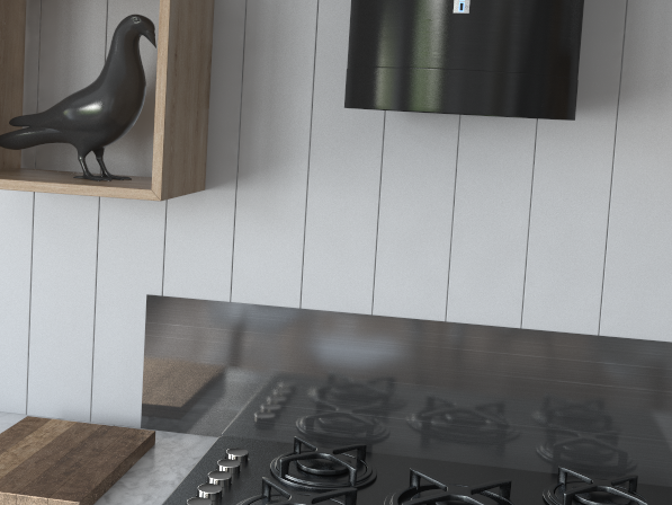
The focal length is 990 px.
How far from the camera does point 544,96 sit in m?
1.64

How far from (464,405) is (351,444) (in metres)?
0.25

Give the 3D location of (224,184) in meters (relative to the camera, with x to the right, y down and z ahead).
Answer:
(-0.24, -0.15, 2.11)

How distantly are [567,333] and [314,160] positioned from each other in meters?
0.62

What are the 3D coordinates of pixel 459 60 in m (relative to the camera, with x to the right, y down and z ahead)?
(0.20, -0.31, 1.59)

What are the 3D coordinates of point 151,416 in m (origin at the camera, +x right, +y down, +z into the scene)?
(-0.41, 0.36, 2.20)

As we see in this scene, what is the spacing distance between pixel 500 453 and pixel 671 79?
2.71 feet

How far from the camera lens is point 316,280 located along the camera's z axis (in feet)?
6.90

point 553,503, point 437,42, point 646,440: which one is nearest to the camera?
point 437,42

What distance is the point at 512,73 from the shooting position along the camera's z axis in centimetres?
160

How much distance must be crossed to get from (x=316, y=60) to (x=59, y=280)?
2.45 ft

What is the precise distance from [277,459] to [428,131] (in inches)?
28.7

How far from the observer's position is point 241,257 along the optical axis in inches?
83.6

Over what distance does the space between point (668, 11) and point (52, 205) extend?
4.40 feet

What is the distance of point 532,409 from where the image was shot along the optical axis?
2070mm

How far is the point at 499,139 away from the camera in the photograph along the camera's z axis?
2011 mm

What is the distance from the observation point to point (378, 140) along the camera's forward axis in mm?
2046

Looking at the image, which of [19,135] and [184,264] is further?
[184,264]

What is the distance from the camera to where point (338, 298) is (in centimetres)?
210

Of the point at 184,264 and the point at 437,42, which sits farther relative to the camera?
the point at 184,264

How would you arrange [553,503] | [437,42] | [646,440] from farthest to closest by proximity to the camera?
[646,440] → [553,503] → [437,42]

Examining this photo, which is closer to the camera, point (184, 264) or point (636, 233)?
point (636, 233)

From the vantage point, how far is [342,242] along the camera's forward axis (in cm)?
209
